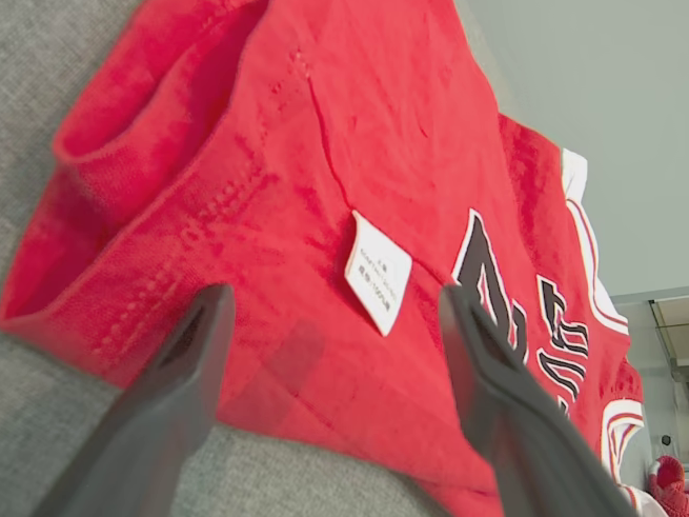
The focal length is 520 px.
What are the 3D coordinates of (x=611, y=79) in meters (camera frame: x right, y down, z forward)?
(0.325, -0.218, 0.640)

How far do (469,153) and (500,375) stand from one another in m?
0.171

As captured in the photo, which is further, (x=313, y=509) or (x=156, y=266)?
(x=313, y=509)

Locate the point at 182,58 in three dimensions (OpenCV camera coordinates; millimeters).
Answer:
(-35, -43, 109)

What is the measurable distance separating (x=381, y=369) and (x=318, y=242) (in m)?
0.039

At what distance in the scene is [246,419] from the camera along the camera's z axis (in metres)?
0.117

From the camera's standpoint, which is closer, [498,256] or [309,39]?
[309,39]

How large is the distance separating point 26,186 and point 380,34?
137 millimetres

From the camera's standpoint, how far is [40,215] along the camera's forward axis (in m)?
0.088

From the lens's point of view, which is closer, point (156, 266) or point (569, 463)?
point (569, 463)

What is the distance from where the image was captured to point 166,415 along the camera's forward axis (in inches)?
2.84

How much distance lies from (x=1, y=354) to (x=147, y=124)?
0.049 meters

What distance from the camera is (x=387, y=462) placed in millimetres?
146

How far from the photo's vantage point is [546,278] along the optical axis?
0.276m

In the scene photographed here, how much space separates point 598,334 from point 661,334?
380.8 centimetres

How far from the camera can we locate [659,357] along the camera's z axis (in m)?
3.465

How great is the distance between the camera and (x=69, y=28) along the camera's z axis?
0.321 ft

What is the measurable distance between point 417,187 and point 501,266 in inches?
3.09

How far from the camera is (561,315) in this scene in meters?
0.281

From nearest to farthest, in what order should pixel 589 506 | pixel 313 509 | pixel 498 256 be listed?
pixel 589 506 → pixel 313 509 → pixel 498 256

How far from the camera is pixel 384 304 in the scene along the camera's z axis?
144 mm

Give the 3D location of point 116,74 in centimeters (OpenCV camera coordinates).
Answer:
(-4.4, -3.6, 9.7)

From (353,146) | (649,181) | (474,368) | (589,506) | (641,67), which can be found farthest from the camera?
(649,181)
